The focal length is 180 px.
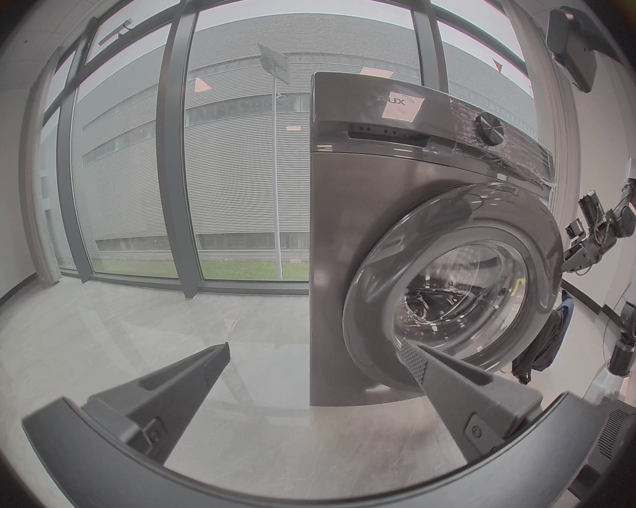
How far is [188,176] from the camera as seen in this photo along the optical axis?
88.0 cm

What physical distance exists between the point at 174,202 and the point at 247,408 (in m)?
1.043

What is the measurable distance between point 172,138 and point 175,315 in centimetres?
99.4

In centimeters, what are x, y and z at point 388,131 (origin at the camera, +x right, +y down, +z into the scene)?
(9.4, -16.4, 20.8)

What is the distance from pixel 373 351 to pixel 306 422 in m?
0.379

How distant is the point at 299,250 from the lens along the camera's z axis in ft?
3.540

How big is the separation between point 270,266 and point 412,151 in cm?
101.7

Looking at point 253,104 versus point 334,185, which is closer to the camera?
point 334,185

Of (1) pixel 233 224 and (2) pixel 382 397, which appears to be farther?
(1) pixel 233 224

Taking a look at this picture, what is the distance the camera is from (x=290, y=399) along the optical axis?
519 mm

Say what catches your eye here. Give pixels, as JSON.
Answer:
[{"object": "tall window", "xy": [240, 160]}]

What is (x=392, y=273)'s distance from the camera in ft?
0.876

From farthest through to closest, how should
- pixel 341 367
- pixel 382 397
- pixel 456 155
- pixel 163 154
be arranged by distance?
pixel 163 154 > pixel 382 397 > pixel 341 367 > pixel 456 155

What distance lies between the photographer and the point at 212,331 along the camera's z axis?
78.2cm

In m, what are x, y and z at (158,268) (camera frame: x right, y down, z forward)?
(-1.180, 0.112, 1.079)

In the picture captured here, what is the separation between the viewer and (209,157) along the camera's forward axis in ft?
2.791

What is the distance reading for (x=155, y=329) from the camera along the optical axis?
71.4 centimetres

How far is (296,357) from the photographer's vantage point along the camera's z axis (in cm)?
68.6
